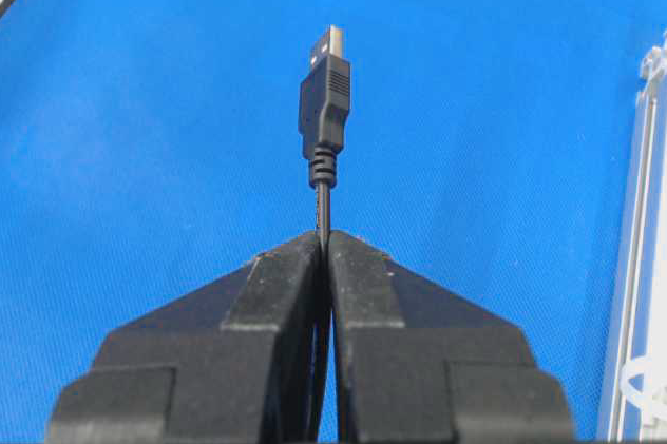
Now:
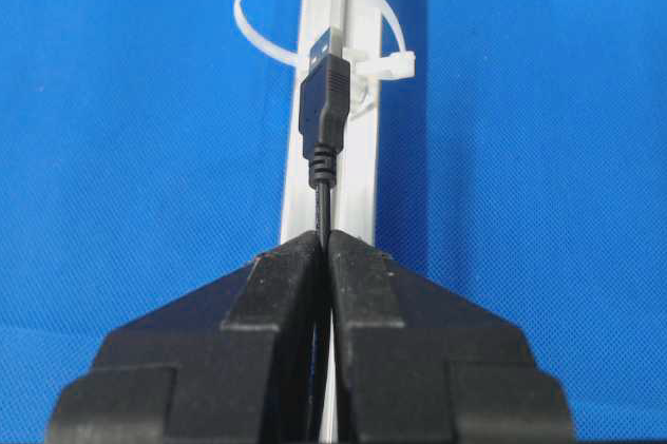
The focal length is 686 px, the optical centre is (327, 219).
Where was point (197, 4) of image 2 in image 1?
[506, 265]
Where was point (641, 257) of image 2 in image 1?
out of view
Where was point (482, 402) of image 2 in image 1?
on the gripper
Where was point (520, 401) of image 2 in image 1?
on the gripper
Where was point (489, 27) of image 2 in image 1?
out of view
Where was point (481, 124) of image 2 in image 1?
out of view
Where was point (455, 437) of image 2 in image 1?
on the gripper
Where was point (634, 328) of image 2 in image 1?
out of view
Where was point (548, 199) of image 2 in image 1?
out of view
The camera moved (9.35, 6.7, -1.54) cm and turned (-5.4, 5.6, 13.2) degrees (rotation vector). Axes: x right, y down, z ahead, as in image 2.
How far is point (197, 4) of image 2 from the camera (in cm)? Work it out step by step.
Same point in image 1: (506, 265)
Lens distortion: small
With the camera's turn undone = (506, 265) rotated by (5.4, -5.6, -13.2) degrees = (435, 167)
Parallax in x = 435 - 197 = 238 px
Pixels from centre = 435 - 327 = 108 px
Depth = (focal length * move right - pixels from centre * move ahead) / parallax = (686 * 9.35 - 108 * (-1.54)) / 238 = (6414.1 - (-166.32)) / 238 = 6580.42 / 238 = 27.6 cm
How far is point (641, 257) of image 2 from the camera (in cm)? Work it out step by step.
Same point in image 1: out of view, so can't triangulate
Estimated depth ~ 24.8 cm
